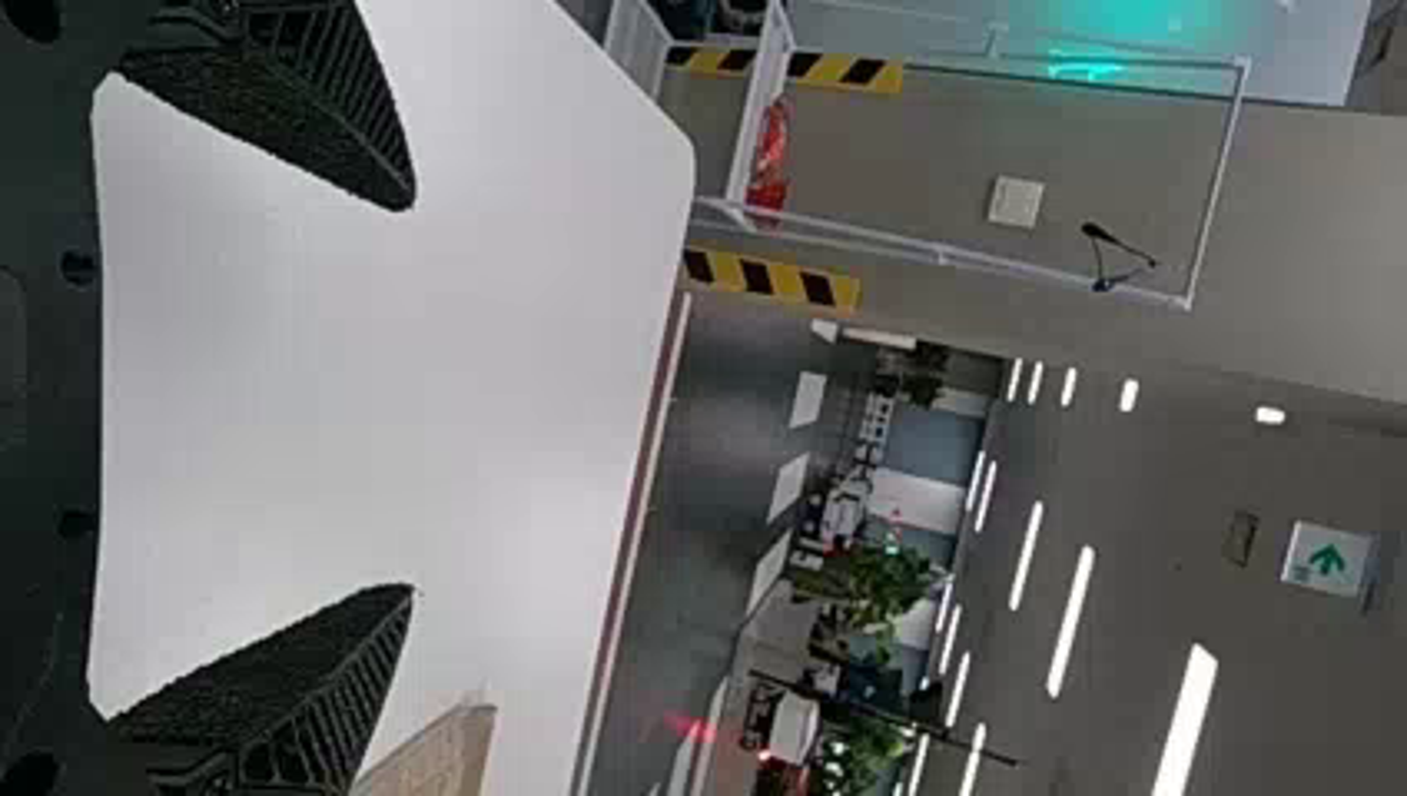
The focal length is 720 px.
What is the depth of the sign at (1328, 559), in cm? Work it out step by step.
Physical size: about 22.5 cm
Endpoints: (1322, 592), (1334, 530)
Apparent size = sqrt((1334 - 1322)^2 + (592 - 530)^2) = 63 px
Distance = focal length * physical size / apparent size = 720 * 22.5 / 63 = 257.1 cm
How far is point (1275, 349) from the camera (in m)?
1.782
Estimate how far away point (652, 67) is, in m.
2.136
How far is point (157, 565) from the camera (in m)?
0.224
